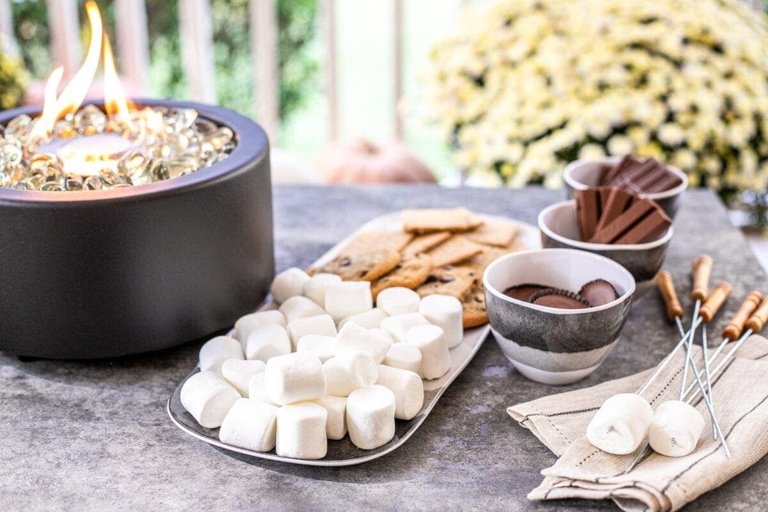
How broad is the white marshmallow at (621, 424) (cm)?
3.2
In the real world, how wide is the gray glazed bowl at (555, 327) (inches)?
3.4
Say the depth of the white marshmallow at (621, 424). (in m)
0.685
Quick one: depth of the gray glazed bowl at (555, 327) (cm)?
74.0
